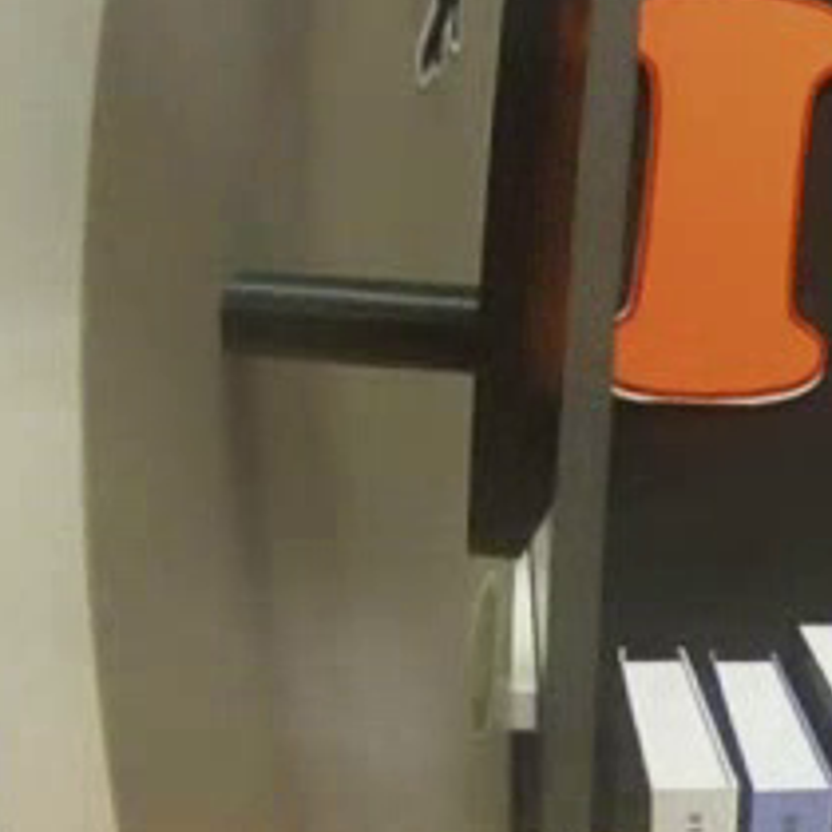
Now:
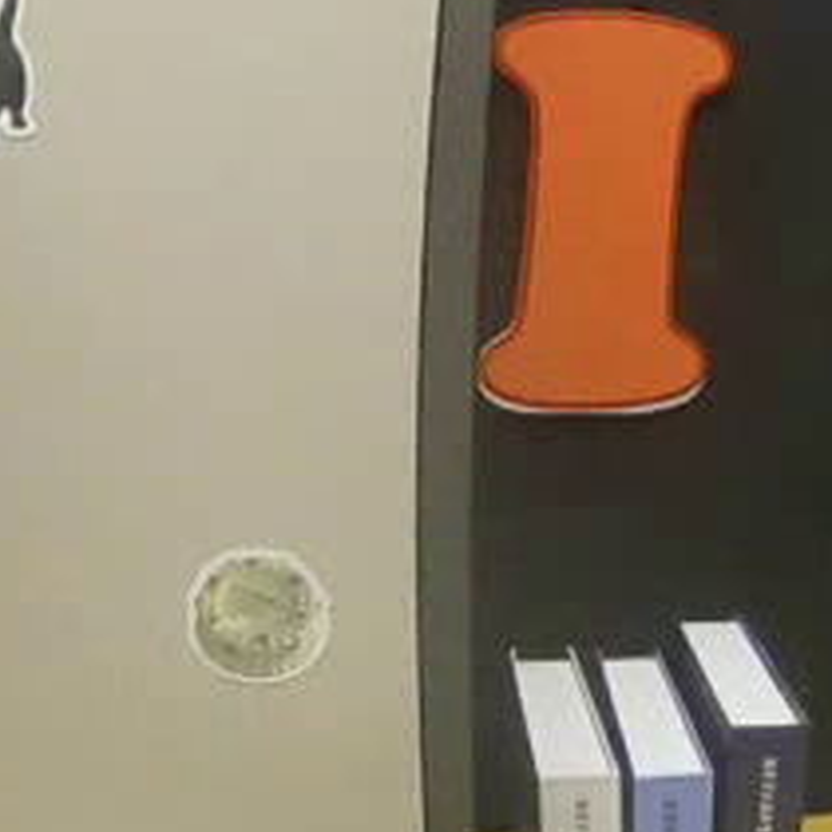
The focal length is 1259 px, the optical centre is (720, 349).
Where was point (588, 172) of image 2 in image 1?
[710, 152]
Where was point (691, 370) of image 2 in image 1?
[812, 361]
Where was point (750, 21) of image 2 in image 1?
out of view
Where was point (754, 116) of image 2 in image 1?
out of view
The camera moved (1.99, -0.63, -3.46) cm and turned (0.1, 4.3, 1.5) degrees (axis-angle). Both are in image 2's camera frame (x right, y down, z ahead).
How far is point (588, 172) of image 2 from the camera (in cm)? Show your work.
Match in image 1: (710, 152)
Lens distortion: too large to triangulate
Estimated depth: about 85.3 cm
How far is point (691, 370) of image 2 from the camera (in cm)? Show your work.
Match in image 1: (812, 361)
Lens distortion: small
With the camera's turn undone = (812, 361) rotated by (-0.1, -4.3, -1.5) degrees = (718, 362)
Disparity in x = 718 - 691 = 27 px
Pixels from centre = 718 - 720 = -2 px
Depth = (focal length * move right - pixels from centre * move ahead) / disparity = (1259 * 1.99 - (-2) * (-3.46)) / 27 = (2505.41 - 6.92) / 27 = 2498.49 / 27 = 92.5 cm
